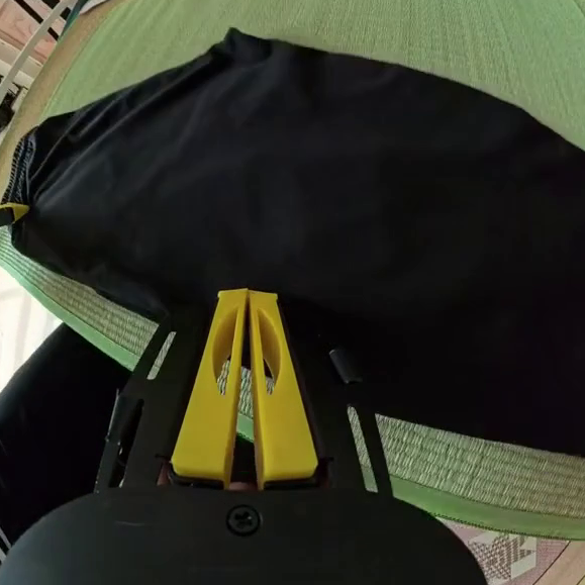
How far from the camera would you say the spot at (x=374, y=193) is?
about 159 millimeters
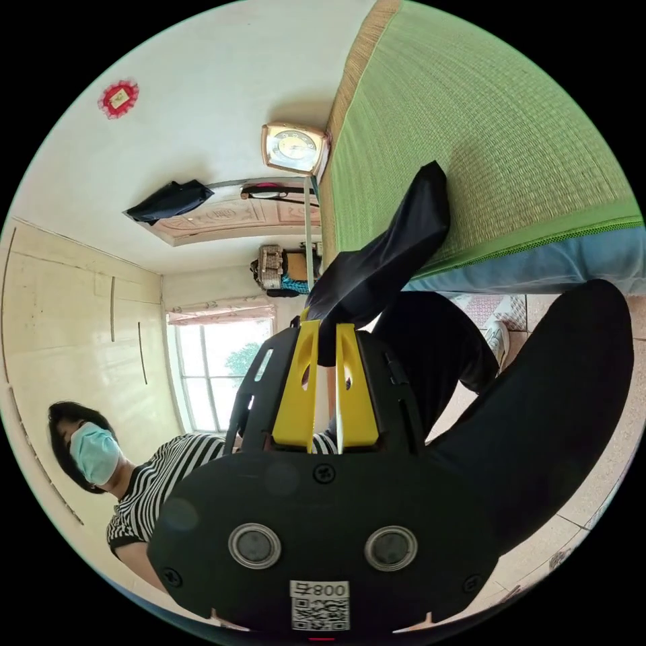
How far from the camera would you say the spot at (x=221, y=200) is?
about 1156 millimeters
